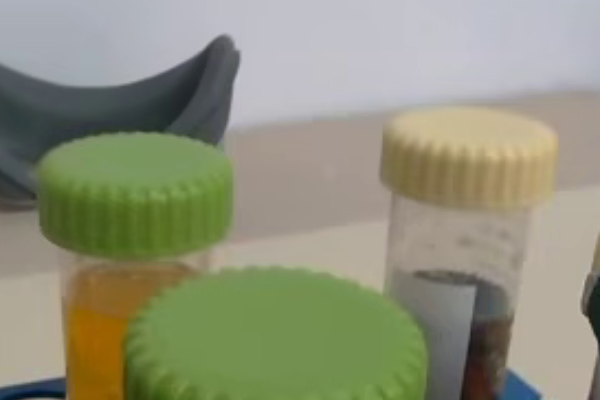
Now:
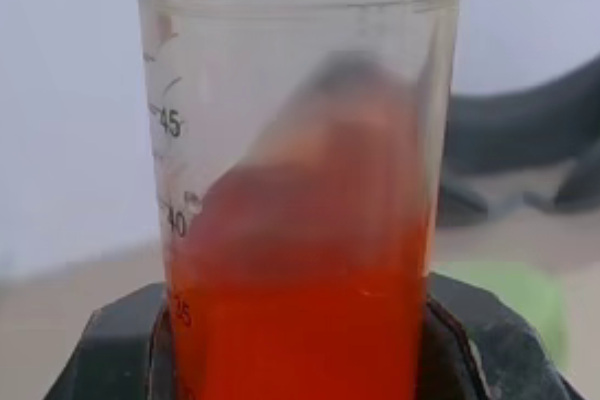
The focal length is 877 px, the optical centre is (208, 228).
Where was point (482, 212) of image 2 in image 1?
[30, 197]
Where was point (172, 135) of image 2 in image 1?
moved
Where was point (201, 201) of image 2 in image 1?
moved
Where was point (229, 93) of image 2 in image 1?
moved
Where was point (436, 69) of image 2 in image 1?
moved
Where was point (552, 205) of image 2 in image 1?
hidden
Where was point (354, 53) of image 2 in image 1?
moved
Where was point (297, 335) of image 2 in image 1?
moved
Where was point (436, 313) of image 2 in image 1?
on the gripper
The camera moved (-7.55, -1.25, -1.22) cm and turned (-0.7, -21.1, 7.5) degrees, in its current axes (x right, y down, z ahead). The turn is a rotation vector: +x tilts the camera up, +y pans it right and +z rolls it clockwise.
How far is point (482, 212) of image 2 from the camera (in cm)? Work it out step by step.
Same point in image 1: (30, 197)
Lens distortion: small
With the camera's turn undone = (30, 197) rotated by (0.7, 21.1, -7.5) degrees = (353, 189)
Shift in x = 353 - 482 = -129 px
Pixels from centre = 353 - 208 = 145 px
Depth = (focal length * move right - pixels from centre * move ahead) / shift = (877 * (-7.55) - 145 * (-1.22)) / (-129) = (-6621.35 - (-176.9)) / (-129) = -6444.45 / (-129) = 50.0 cm
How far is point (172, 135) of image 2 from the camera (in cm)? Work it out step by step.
Same point in image 1: it moved, so can't triangulate
Estimated depth ~ 7.4 cm
